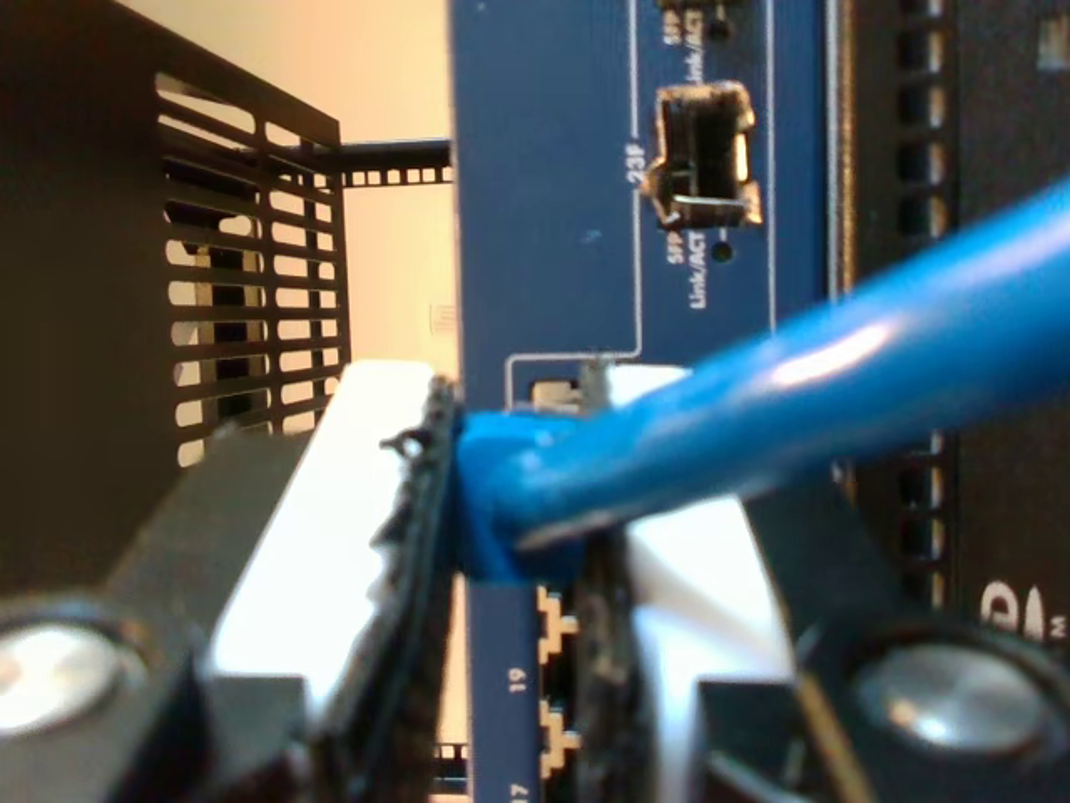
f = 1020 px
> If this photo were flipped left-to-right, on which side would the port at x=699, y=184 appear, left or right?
Left.
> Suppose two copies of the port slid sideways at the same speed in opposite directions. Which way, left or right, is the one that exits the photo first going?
Right.
